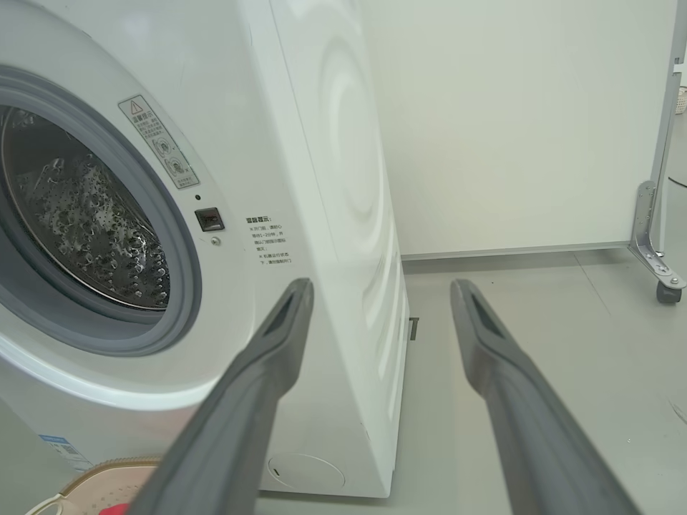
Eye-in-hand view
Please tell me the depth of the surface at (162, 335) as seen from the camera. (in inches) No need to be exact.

16 in

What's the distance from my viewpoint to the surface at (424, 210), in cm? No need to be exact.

94 cm

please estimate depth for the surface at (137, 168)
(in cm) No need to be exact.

31 cm

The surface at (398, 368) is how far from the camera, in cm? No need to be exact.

65 cm

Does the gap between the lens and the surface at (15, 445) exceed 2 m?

no

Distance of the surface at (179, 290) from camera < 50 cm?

yes

